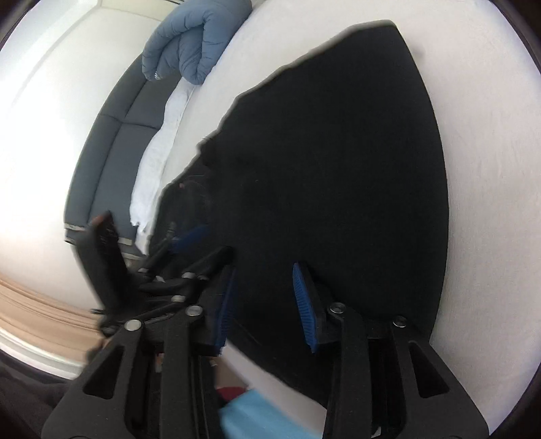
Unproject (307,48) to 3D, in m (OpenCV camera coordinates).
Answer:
(0.044, -0.186, 0.168)

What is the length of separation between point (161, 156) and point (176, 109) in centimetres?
32.5

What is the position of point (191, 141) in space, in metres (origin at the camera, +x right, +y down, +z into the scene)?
(-0.202, -0.202, 0.499)

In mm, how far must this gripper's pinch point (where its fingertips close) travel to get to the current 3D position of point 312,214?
48

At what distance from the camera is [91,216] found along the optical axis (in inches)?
41.85

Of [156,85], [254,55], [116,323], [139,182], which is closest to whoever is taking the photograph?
[116,323]

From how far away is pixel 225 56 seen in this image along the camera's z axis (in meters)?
0.581

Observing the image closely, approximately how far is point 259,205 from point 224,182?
0.079 metres

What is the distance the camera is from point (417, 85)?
8.0 centimetres

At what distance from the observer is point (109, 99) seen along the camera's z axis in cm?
111.0

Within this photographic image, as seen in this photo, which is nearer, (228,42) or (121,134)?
(228,42)

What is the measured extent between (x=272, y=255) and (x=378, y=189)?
0.090m

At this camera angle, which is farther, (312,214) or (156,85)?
(156,85)

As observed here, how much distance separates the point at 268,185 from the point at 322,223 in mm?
65

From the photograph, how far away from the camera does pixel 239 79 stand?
33.0cm

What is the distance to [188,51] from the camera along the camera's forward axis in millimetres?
652

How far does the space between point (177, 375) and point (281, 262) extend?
4.39 inches

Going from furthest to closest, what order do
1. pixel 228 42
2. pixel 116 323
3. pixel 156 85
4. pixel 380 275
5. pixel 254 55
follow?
pixel 156 85, pixel 228 42, pixel 254 55, pixel 116 323, pixel 380 275

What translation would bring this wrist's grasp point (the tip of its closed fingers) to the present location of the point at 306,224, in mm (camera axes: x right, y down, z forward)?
(25, -32, 7)

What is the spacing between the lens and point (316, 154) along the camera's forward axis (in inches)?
5.47

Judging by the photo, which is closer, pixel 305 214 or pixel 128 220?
pixel 305 214

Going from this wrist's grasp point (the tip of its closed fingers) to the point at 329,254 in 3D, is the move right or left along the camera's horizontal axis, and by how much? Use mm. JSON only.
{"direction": "right", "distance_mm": 36}

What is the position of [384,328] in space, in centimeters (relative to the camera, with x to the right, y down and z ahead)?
(4.9, 4.7, 6.8)

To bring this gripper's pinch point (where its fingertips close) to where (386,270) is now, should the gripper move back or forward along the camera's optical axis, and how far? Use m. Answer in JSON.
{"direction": "back", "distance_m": 0.040}

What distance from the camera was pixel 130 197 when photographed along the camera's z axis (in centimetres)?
121.9

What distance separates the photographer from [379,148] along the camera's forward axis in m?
0.101

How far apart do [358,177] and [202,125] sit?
448 mm
